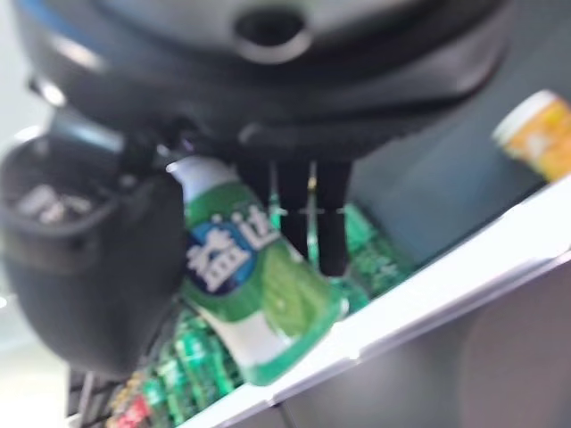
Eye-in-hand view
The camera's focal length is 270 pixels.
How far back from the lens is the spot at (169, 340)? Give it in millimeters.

Maybe 75 millimetres.

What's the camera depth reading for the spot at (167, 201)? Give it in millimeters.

62 millimetres.

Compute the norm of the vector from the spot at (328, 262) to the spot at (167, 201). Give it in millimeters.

roughly 75 millimetres

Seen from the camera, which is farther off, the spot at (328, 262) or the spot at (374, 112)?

The spot at (328, 262) sits farther back.

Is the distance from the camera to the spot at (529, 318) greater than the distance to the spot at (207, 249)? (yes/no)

yes

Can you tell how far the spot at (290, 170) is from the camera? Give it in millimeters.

102 millimetres, roughly.

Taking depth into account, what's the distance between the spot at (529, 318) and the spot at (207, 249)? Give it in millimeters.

Roughly 190 millimetres.

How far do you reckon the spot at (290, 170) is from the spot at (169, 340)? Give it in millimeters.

About 68 millimetres, straight-line.

